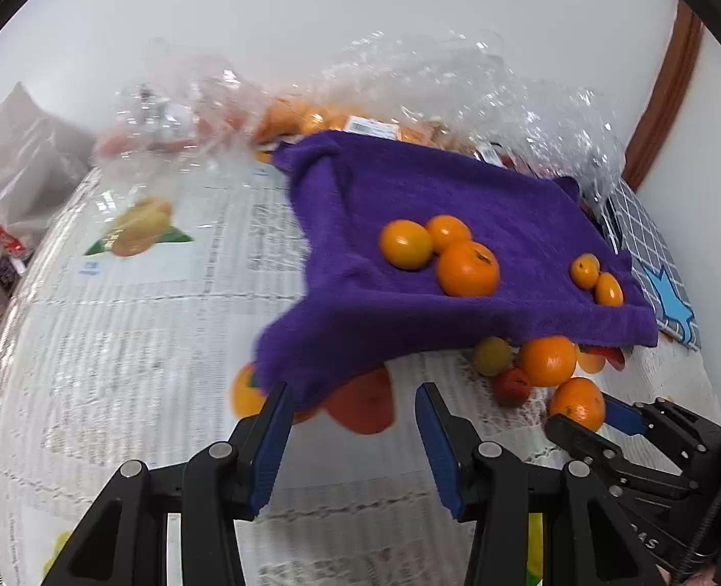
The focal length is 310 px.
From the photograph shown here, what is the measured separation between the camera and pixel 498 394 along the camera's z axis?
0.532 ft

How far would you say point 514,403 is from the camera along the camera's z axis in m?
0.159

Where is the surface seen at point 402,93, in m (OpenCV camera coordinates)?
(0.054, -0.256, 0.341)

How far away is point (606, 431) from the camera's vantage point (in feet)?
0.545

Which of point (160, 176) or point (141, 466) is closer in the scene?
point (141, 466)

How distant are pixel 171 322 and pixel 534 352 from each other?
0.212m

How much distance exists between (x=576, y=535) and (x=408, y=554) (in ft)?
0.314

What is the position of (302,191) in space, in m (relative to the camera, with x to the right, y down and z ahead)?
(-0.042, -0.075, 0.220)

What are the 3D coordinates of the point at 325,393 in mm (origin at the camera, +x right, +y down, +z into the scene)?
(-17, 49, 147)

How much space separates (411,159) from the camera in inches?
11.77

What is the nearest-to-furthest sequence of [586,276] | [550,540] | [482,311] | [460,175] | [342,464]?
[550,540] < [342,464] < [482,311] < [586,276] < [460,175]

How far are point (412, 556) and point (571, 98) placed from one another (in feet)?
1.532

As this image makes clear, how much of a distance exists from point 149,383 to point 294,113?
32.5cm

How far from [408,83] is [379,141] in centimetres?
14.0

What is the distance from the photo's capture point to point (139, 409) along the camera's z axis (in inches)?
4.67

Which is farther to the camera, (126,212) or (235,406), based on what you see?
(126,212)

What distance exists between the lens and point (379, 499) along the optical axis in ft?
0.396

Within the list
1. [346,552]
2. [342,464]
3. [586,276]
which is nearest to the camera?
[346,552]

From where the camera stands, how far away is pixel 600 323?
7.90 inches

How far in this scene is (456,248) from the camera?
0.193 m

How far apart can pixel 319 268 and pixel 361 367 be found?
5.7 centimetres

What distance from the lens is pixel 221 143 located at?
0.245 m

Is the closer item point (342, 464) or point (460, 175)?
point (342, 464)
